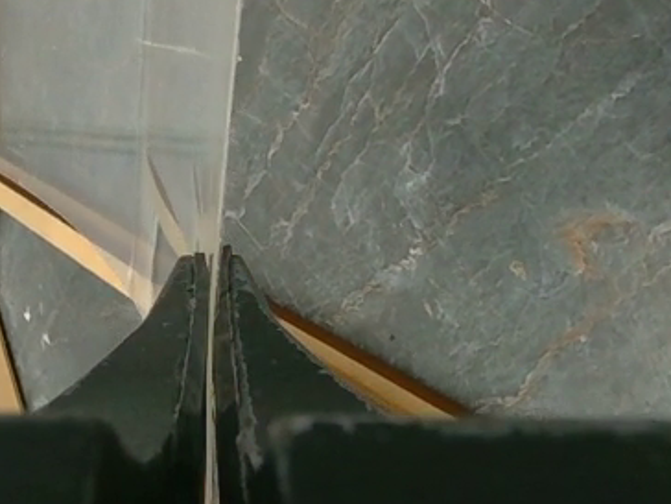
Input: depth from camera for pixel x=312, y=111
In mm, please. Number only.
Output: 254
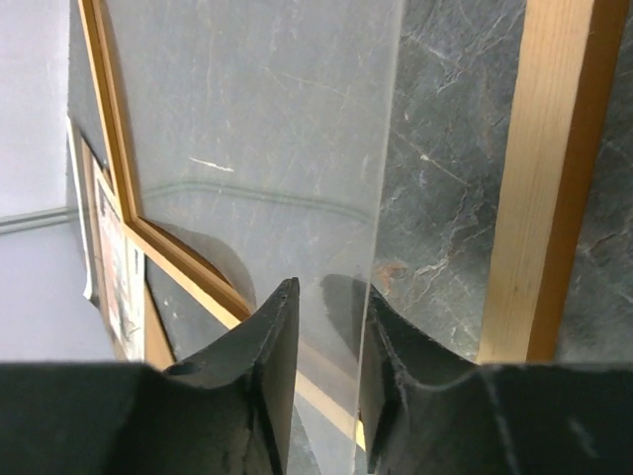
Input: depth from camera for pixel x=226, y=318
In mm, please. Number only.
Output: 297
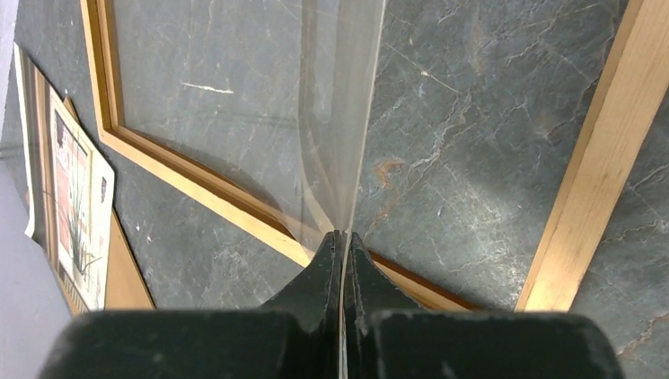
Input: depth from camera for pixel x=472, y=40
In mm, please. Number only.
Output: 165
